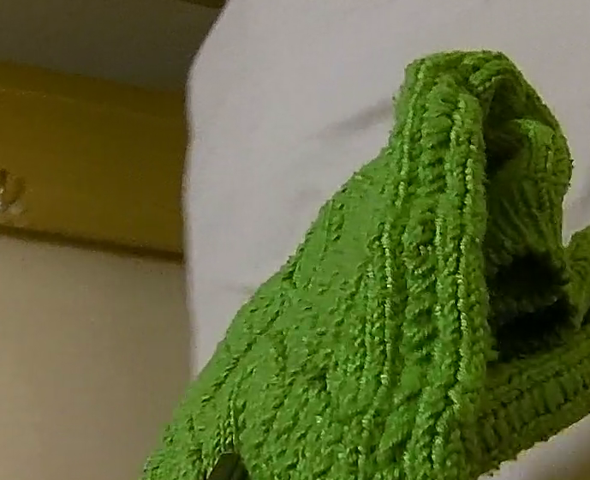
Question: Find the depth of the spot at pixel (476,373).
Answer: 0.09 m

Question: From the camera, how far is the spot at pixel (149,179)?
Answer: 2.11 m

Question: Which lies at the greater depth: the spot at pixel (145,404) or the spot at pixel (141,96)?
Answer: the spot at pixel (141,96)

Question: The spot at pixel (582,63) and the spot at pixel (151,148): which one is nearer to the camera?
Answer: the spot at pixel (582,63)

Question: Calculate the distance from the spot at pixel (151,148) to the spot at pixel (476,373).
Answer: 2.20 m

